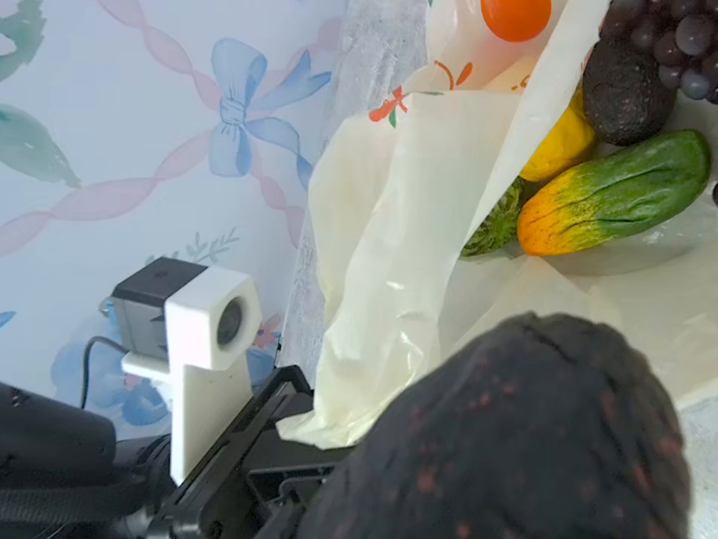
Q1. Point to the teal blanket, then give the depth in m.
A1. not in this picture

